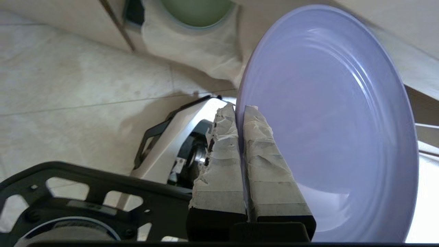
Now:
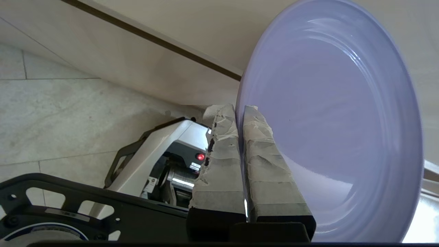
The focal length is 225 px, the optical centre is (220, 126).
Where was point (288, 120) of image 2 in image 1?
out of view
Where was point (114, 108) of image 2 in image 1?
[67, 60]
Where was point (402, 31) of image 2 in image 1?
out of view
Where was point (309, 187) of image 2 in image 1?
out of view
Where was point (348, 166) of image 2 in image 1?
out of view
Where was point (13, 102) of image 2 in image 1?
out of view
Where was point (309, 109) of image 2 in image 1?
out of view
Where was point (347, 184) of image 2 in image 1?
out of view
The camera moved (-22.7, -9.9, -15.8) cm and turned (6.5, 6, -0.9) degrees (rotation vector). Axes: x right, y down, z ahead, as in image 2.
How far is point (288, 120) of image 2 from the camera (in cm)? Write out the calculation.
Match in image 1: out of view, so can't triangulate
Estimated depth ≈ 17.5 cm
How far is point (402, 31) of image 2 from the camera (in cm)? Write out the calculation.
Match in image 1: out of view, so can't triangulate
Estimated depth ≈ 29.9 cm
